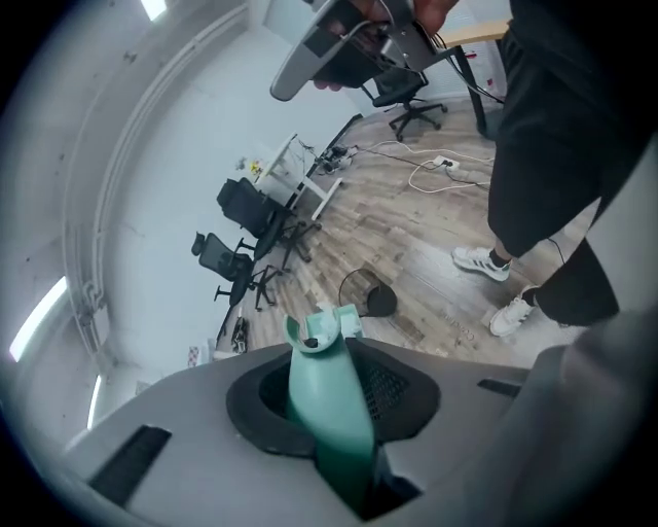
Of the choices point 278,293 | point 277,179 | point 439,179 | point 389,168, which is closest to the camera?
point 439,179

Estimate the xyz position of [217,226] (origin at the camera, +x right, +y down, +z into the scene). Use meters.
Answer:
(-1.868, -0.590, 2.237)

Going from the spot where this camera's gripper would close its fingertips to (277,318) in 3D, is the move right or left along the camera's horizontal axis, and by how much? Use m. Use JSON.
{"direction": "left", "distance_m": 0.584}

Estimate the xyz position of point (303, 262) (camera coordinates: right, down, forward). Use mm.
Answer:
(-268, 9, 1622)

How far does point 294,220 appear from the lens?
220.9 cm

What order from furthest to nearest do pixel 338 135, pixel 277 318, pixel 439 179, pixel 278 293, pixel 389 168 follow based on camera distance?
pixel 338 135
pixel 278 293
pixel 277 318
pixel 389 168
pixel 439 179

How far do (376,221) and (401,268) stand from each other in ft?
1.42

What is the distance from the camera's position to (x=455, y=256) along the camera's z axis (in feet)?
2.20

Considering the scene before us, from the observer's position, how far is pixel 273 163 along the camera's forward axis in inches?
46.49

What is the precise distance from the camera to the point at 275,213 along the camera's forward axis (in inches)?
57.72

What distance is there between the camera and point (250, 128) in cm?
176.6

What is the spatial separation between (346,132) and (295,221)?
2.01 metres

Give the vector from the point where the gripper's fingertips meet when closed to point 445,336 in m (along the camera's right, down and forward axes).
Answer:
(0.535, 0.292, 0.473)

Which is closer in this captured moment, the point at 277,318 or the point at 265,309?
the point at 277,318

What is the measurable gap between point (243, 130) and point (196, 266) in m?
2.41

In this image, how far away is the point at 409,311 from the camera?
748mm

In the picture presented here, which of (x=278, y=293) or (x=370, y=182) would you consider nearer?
(x=370, y=182)

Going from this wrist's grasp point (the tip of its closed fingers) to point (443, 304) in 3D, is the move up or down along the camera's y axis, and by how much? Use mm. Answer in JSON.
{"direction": "down", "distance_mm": 152}

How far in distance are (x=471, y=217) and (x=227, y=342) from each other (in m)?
3.93

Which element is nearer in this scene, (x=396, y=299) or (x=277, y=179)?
(x=396, y=299)

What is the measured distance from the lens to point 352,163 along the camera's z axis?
1.75 metres

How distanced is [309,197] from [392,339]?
80.85 inches

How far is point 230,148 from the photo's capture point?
179.5 cm

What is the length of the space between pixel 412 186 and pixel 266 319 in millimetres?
2034

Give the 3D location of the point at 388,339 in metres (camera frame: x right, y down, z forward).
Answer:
(0.323, 0.423, 0.770)

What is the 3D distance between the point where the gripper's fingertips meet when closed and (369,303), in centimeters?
87.5

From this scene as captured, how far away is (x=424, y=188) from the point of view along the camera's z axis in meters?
0.93
